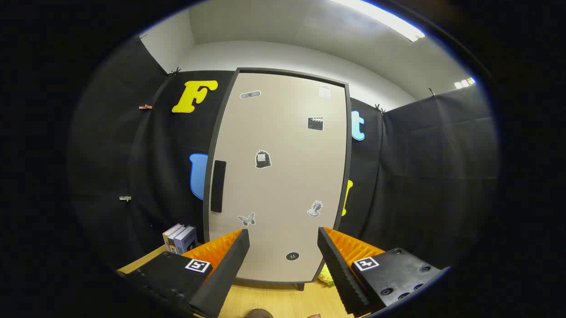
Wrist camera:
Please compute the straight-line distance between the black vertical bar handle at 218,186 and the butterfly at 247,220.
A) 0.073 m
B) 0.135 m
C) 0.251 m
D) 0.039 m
B)
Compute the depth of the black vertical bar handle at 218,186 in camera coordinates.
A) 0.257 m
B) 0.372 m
B)
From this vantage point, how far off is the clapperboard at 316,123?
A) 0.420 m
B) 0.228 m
A)
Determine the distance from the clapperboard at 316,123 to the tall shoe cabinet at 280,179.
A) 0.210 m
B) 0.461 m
A)
